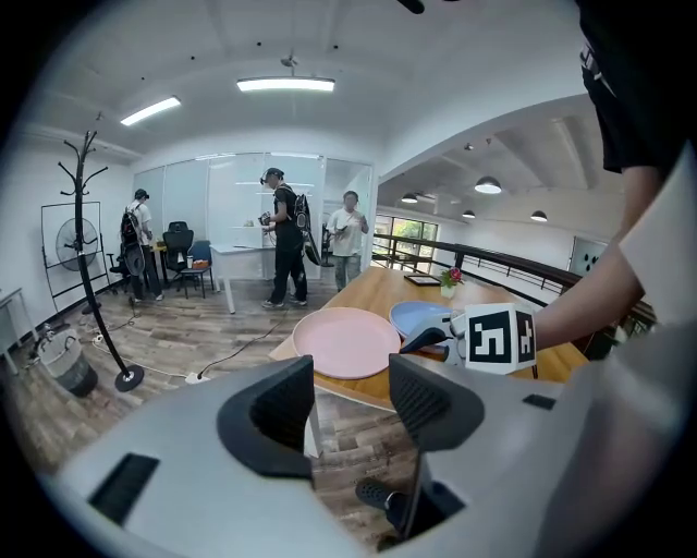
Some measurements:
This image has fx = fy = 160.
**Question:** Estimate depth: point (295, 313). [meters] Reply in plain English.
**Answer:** In camera coordinates, point (295, 313) has a depth of 1.889 m.

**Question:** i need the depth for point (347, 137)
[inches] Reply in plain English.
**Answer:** Looking through the camera, point (347, 137) is about 95.6 in away.

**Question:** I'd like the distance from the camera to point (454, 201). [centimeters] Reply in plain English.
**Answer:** Along the camera's viewing axis, point (454, 201) is 482.0 cm out.

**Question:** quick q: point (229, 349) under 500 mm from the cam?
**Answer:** nope

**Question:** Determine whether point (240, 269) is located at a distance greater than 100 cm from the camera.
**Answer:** yep

